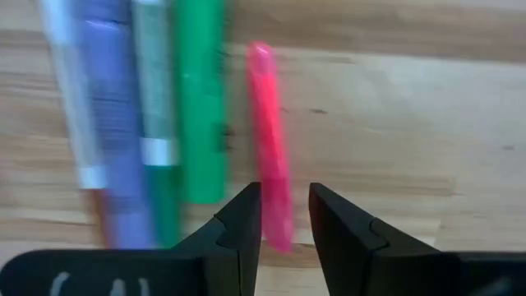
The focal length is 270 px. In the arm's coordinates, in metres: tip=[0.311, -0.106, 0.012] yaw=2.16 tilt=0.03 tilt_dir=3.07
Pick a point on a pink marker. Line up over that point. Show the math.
Pink marker: pixel (273, 164)
Where the gripper would land: (287, 185)
Offset right in the image ≈ -0.006 m
Offset up in the image ≈ 0.010 m
Image right, in the arm's axes = (cos(yaw), sin(yaw)) = (cos(2.16), sin(2.16)) = (-0.556, 0.831)
Image up, in the arm's axes = (-sin(yaw), cos(yaw)) = (-0.831, -0.556)
Move = offset right · image right + offset up · image up = -0.006 · (-0.556, 0.831) + 0.010 · (-0.831, -0.556) = (-0.005, -0.011) m
Goal = tip + move = (0.311, -0.106) + (-0.005, -0.011) = (0.306, -0.117) m
Length of the move = √((-0.005)² + (-0.011)²) = 0.012 m
Lined up before moving (within 0.02 m)? 0.012 < 0.02, so yes
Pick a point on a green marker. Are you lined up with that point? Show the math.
Green marker: pixel (158, 135)
Where the gripper would land: (287, 185)
Offset right in the image ≈ -0.055 m
Offset up in the image ≈ 0.024 m
Image right, in the arm's axes = (cos(yaw), sin(yaw)) = (cos(2.16), sin(2.16)) = (-0.556, 0.831)
Image up, in the arm's axes = (-sin(yaw), cos(yaw)) = (-0.831, -0.556)
Move = offset right · image right + offset up · image up = -0.055 · (-0.556, 0.831) + 0.024 · (-0.831, -0.556) = (0.011, -0.059) m
Goal = tip + move = (0.311, -0.106) + (0.011, -0.059) = (0.322, -0.165) m
Length of the move = √(0.011² + (-0.059)²) = 0.060 m
Lined up (within 0.02 m)? 0.060 ≥ 0.02, so no
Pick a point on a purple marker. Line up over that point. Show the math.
Purple marker: pixel (104, 31)
Where the gripper would land: (287, 185)
Offset right in the image ≈ -0.072 m
Offset up in the image ≈ 0.065 m
Image right, in the arm's axes = (cos(yaw), sin(yaw)) = (cos(2.16), sin(2.16)) = (-0.556, 0.831)
Image up, in the arm's axes = (-sin(yaw), cos(yaw)) = (-0.831, -0.556)
Move = offset right · image right + offset up · image up = -0.072 · (-0.556, 0.831) + 0.065 · (-0.831, -0.556) = (-0.014, -0.096) m
Goal = tip + move = (0.311, -0.106) + (-0.014, -0.096) = (0.297, -0.202) m
Length of the move = √((-0.014)² + (-0.096)²) = 0.097 m
Lined up before moving (within 0.02 m)? 0.097 ≥ 0.02, so no
